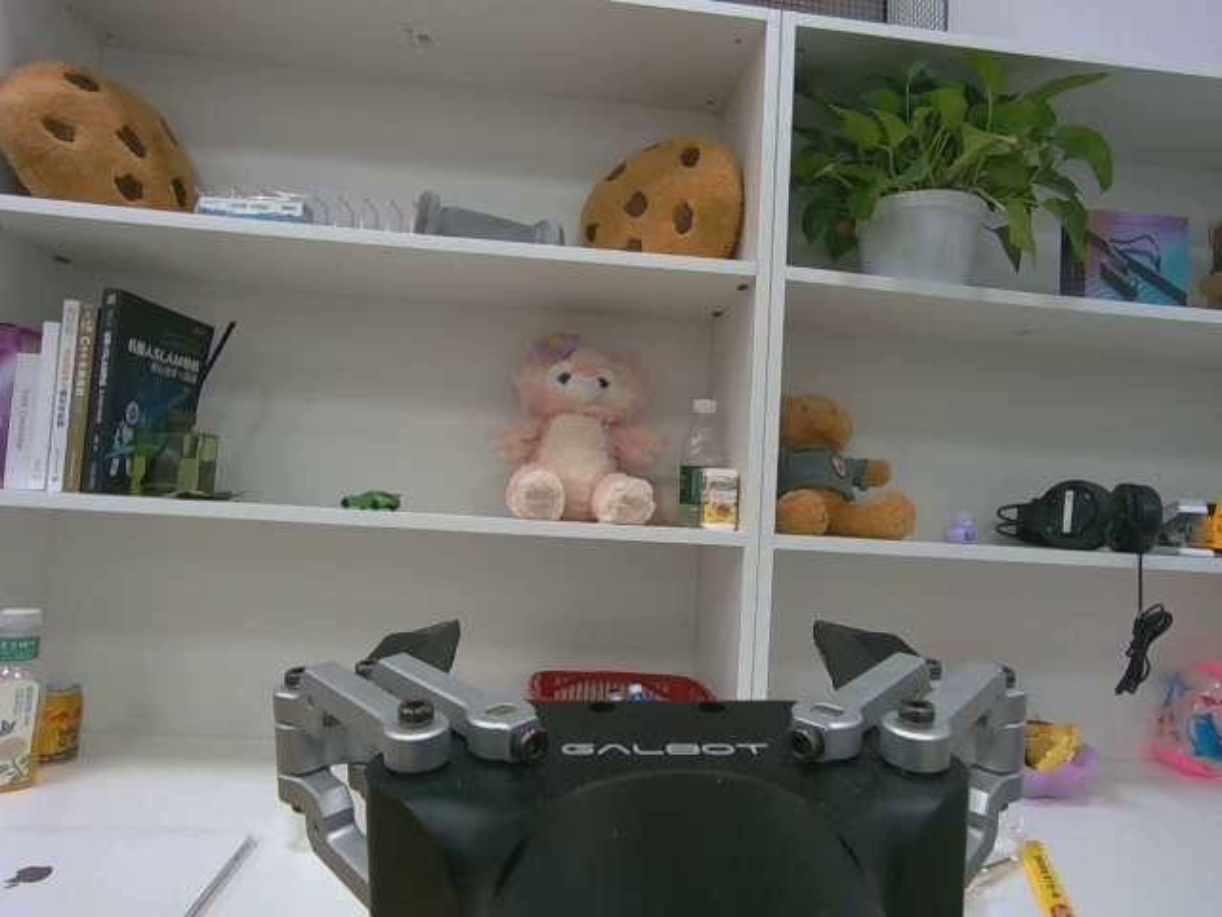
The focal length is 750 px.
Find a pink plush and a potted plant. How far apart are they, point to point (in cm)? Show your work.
Pink plush: pixel (579, 453), depth ~ 102.1 cm
Potted plant: pixel (927, 157), depth ~ 99.4 cm
Gap across the image ~ 61.1 cm
Depth gap = 102.1 - 99.4 = 2.7 cm
Straight-line distance = sqrt(gap across the image**2 + depth gap**2) = sqrt(61.1**2 + 2.7**2) = 61.2 cm
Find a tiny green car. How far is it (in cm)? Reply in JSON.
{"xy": [375, 497], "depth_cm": 97.0}
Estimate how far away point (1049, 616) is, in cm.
122.6
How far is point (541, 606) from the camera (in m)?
1.146
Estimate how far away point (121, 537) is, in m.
1.092
